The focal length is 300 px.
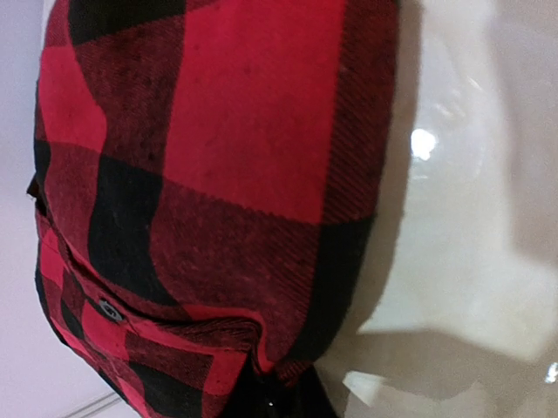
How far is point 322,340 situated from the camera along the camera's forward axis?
0.072 m

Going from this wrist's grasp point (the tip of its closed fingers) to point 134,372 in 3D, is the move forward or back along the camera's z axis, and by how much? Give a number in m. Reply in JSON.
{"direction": "forward", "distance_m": 0.024}

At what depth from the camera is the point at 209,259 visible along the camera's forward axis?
0.066 m

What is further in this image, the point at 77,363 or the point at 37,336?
the point at 77,363

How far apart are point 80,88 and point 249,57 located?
65 millimetres

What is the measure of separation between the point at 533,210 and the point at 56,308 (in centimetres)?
24.5

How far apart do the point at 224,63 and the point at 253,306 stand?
0.182ft

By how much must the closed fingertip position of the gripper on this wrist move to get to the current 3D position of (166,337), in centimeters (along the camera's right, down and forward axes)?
(-4.0, -0.5, 0.2)

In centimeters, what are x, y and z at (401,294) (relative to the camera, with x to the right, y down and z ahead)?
(3.0, 2.2, 6.5)

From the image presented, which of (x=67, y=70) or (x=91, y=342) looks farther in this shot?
(x=91, y=342)

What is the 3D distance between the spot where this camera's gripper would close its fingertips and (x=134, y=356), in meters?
0.069

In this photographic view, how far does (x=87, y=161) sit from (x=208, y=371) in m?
0.086

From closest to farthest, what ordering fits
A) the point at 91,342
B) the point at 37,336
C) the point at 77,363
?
the point at 91,342
the point at 37,336
the point at 77,363

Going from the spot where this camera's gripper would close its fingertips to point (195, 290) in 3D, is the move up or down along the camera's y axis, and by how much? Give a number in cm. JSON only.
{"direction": "up", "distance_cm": 3.0}

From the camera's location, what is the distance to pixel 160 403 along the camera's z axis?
4.57 inches

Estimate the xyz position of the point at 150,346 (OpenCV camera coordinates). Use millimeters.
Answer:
(-52, 58, 104)

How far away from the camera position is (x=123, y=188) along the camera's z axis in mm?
74

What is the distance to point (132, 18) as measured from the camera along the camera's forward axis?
61mm

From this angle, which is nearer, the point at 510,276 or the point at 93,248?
the point at 510,276

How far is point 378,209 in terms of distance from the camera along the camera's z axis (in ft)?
0.210

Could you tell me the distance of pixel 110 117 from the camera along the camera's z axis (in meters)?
0.074

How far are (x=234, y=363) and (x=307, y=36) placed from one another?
9.7 centimetres

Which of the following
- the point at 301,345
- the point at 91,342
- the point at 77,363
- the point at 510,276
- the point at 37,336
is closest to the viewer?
the point at 510,276

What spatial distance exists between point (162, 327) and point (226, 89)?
0.079m

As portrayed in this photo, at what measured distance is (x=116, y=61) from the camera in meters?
0.067

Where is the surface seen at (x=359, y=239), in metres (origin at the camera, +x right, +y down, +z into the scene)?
(0.018, 0.008, 0.061)

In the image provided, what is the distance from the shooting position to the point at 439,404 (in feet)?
0.205
